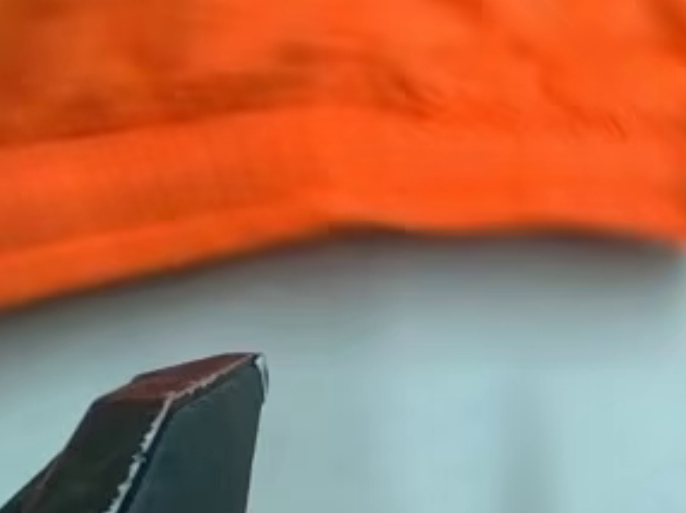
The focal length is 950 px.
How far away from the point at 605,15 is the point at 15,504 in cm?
18.8

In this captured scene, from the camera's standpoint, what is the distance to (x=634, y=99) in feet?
0.694

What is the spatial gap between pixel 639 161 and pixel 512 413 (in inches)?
2.45

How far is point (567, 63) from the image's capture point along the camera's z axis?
0.688ft

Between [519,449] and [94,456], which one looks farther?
[519,449]

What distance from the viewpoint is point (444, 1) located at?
0.201 m

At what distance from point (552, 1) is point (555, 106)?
3.0cm

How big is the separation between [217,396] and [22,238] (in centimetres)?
7.9

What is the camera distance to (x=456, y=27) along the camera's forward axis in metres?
0.200

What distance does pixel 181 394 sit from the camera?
8.0 cm

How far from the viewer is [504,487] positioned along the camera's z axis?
186mm

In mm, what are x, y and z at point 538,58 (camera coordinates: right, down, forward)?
(43, -43, 207)

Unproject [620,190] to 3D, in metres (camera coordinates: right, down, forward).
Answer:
(0.060, -0.014, 0.200)

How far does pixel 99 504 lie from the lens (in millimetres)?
66

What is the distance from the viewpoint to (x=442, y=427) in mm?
185

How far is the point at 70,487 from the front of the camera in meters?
0.068

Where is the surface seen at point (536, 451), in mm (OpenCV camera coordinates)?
(40, 40, 191)

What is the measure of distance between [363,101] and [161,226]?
0.151 ft

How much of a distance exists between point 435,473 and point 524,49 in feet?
0.306
